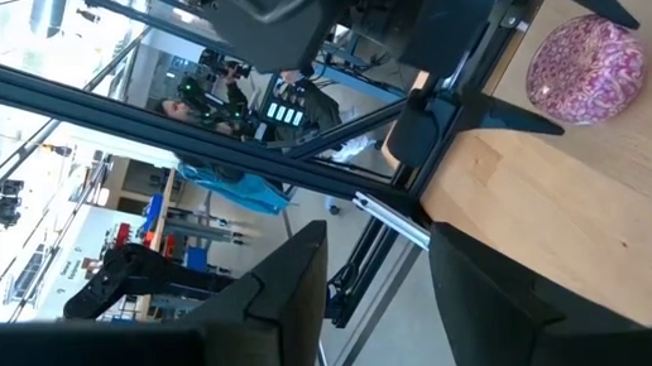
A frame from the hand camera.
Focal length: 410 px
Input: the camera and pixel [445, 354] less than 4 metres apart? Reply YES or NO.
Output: YES
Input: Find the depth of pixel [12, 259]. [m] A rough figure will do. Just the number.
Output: 4.4
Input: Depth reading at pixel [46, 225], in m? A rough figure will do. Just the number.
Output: 4.6
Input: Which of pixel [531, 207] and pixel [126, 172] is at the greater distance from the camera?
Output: pixel [126, 172]
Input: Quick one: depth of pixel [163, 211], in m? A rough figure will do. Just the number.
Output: 5.0
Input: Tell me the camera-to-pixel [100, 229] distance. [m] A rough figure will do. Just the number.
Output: 4.8
